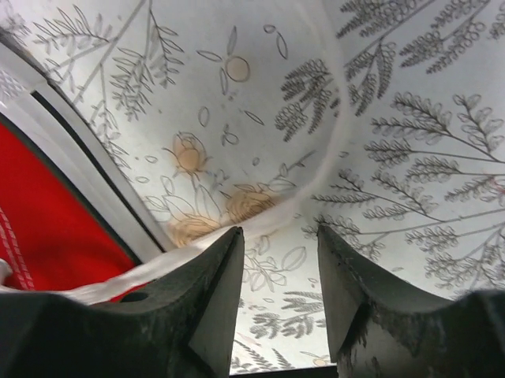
### Measure the sideways offset of the floral cloth at pixel (464,196) from the jaws. [cm]
It's 6.6 centimetres to the right.

### Is the red shoe at pixel (43,202) inside 4 centimetres of the manipulator's finger tips? Reply YES or NO.
NO.

### The floral cloth at pixel (464,196) — depth, in cm?
About 12.2 centimetres.

